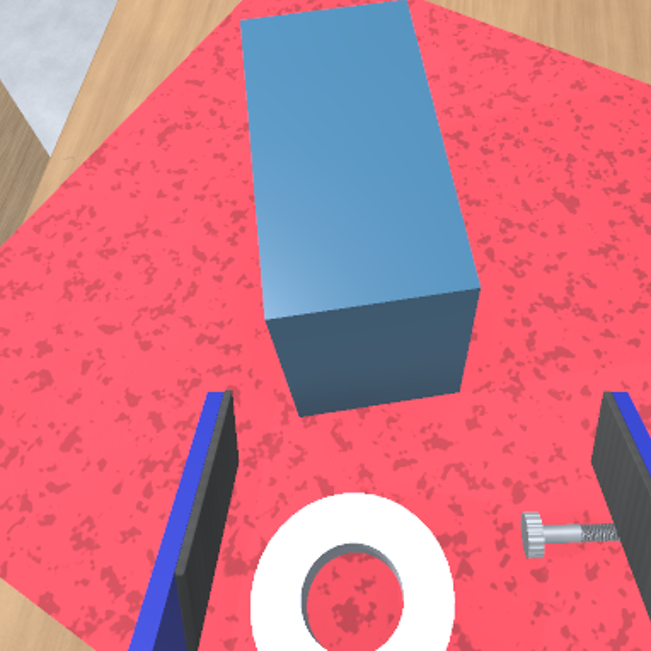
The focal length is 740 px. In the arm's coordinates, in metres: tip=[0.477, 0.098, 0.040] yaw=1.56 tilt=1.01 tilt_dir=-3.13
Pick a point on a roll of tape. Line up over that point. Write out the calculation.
Roll of tape: pixel (348, 535)
Spot straight below the gripper: (409, 530)
Error right in the image: about -0.019 m
Error up in the image: about -0.001 m
Image right, in the arm's axes = (cos(yaw), sin(yaw)) = (cos(1.56), sin(1.56)) = (0.011, 1.000)
Image up, in the arm's axes = (-sin(yaw), cos(yaw)) = (-1.000, 0.011)
Move = error right * image right + error up * image up = -0.019 * (0.011, 1.000) + (-0.001) * (-1.000, 0.011) = (0.001, -0.019) m
New position = tip + move = (0.477, 0.098) + (0.001, -0.019) = (0.478, 0.079) m
Distance to move = sqrt(0.001^2 + (-0.019)^2) = 0.019 m
Lined up before the move (within 0.02 m)? 0.019 < 0.02, so yes
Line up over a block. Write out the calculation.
Block: pixel (355, 210)
Spot straight below the gripper: (409, 530)
Error right in the image: about -0.015 m
Error up in the image: about 0.080 m
Image right, in the arm's axes = (cos(yaw), sin(yaw)) = (cos(1.56), sin(1.56)) = (0.011, 1.000)
Image up, in the arm's axes = (-sin(yaw), cos(yaw)) = (-1.000, 0.011)
Move = error right * image right + error up * image up = -0.015 * (0.011, 1.000) + 0.080 * (-1.000, 0.011) = (-0.080, -0.014) m
New position = tip + move = (0.477, 0.098) + (-0.080, -0.014) = (0.397, 0.084) m
Distance to move = sqrt((-0.080)^2 + (-0.014)^2) = 0.081 m
Lined up before the move (within 0.02 m)? 0.081 >= 0.02, so no
